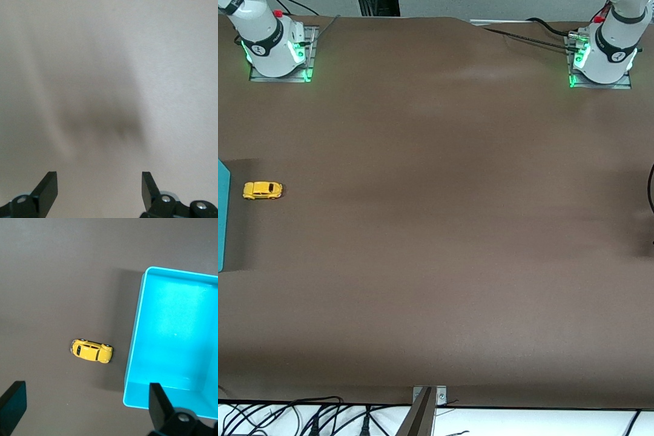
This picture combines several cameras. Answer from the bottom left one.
Work out how far the gripper fingertips are from the empty bin seen at (184, 337).
=> 44.9 cm.
